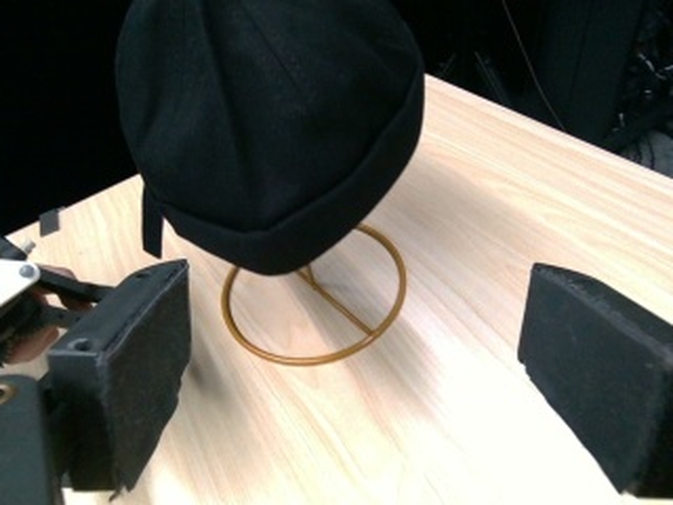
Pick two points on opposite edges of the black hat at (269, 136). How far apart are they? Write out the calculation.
True size: about 15.0 cm
Edges: (125, 136), (417, 136)
Size in pixels = 417 - 125 = 292 px
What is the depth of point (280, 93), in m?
0.196
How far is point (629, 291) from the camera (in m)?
0.330
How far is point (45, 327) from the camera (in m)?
0.282
